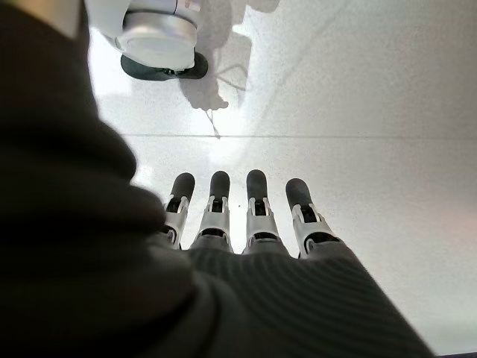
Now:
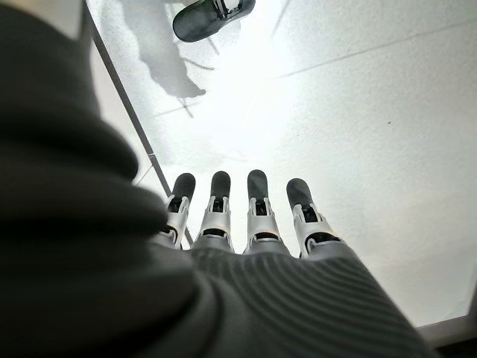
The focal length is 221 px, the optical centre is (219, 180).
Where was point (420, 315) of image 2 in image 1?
out of view
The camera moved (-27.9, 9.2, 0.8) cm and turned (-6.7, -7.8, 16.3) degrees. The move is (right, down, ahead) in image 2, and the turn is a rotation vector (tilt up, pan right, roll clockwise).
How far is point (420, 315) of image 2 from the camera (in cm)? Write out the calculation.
Same point in image 1: out of view, so can't triangulate
Depth by eye ≈ 84.6 cm
